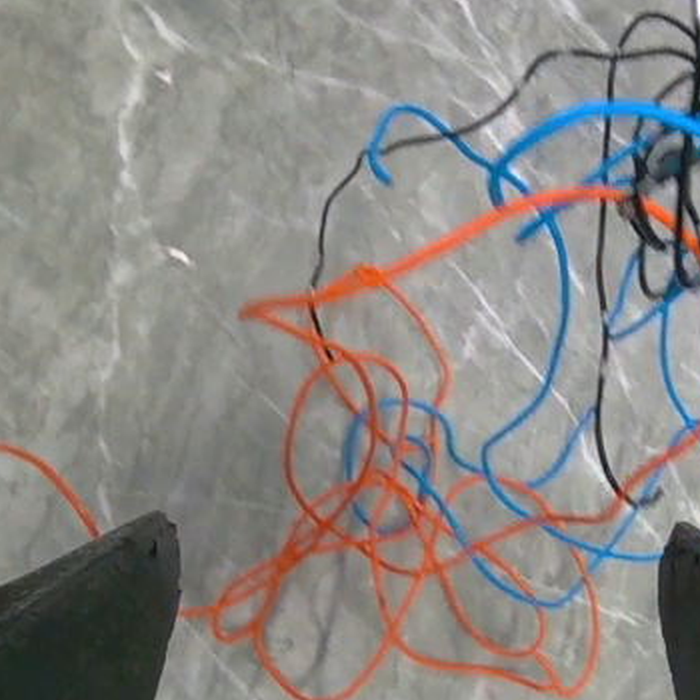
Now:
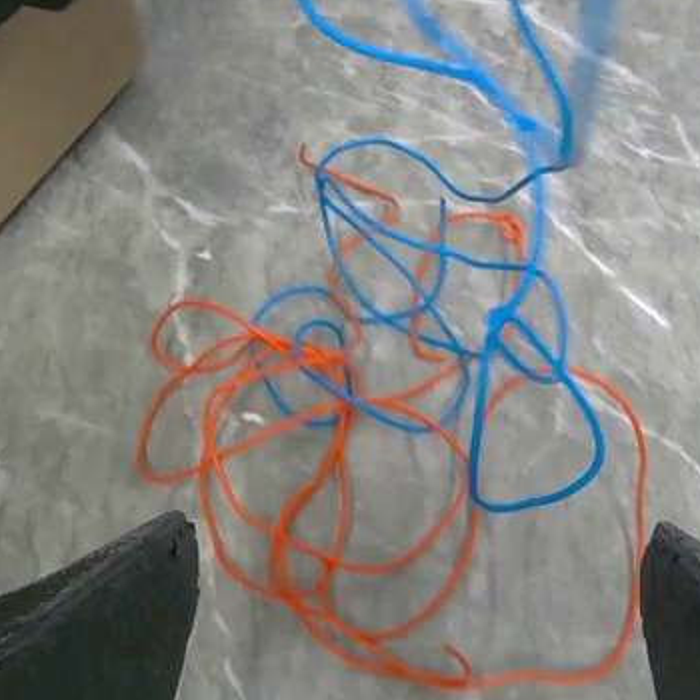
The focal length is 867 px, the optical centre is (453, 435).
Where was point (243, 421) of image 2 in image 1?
[169, 256]
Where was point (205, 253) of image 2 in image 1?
[165, 74]
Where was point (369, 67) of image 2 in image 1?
out of view
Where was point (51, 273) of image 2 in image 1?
out of view
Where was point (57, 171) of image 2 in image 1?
out of view
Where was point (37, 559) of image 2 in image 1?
out of view
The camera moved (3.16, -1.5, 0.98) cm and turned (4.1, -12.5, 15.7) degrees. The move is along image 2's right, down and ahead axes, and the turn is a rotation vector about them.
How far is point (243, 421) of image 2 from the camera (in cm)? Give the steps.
Same point in image 1: (169, 256)
Lens distortion: small
With the camera's turn undone = (169, 256) rotated by (-4.1, 12.5, -15.7) degrees = (340, 380)
Shift in x = 340 - 243 = 97 px
Pixels from centre = 340 - 453 = -113 px
Depth = (focal length × move right - pixels from centre × move ahead) / shift = (867 × 3.16 - (-113) × 0.98) / 97 = (2739.72 - (-110.74)) / 97 = 2850.46 / 97 = 29.4 cm
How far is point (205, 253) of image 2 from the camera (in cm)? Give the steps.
Same point in image 1: (165, 74)
Lens distortion: small
With the camera's turn undone = (165, 74) rotated by (-4.1, 12.5, -15.7) degrees = (295, 221)
Shift in x = 295 - 205 = 90 px
Pixels from centre = 295 - 453 = -158 px
Depth = (focal length × move right - pixels from centre × move ahead) / shift = (867 × 3.16 - (-158) × 0.98) / 90 = (2739.72 - (-154.84)) / 90 = 2894.56 / 90 = 32.2 cm
